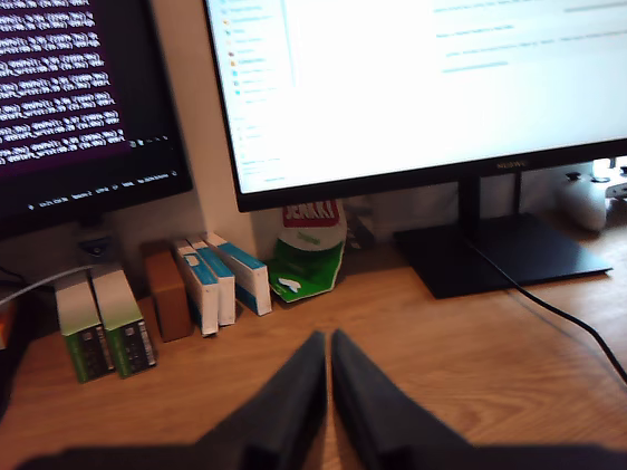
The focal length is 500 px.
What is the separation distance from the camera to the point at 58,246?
0.558 metres

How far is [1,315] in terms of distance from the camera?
0.497 m

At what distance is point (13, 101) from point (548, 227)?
1.907ft

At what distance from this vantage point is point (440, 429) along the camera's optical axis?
0.273 feet

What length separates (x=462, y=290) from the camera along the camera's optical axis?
1.646 feet

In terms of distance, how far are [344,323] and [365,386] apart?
1.265 feet

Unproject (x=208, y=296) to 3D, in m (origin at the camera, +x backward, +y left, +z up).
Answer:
(-0.476, 0.099, -0.058)

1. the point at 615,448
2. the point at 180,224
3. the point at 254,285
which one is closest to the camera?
the point at 615,448

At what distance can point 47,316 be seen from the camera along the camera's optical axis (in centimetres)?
56.4

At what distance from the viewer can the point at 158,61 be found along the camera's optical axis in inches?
19.56

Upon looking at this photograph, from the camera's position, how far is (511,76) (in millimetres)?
483

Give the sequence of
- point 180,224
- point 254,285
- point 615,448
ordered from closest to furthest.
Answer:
point 615,448 → point 254,285 → point 180,224

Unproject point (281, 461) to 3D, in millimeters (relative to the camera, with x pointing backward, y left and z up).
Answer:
(-75, 5, -34)

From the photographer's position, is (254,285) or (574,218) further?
(574,218)

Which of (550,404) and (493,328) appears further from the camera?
(493,328)

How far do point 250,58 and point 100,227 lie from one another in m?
0.247

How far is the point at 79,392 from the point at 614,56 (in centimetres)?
57.3

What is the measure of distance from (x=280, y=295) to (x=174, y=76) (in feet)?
0.831

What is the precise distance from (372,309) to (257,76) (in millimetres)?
247

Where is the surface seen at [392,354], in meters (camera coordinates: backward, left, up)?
(-0.423, -0.066, -0.101)

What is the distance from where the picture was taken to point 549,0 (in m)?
0.469

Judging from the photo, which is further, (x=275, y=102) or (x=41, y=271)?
(x=41, y=271)

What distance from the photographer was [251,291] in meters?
0.509
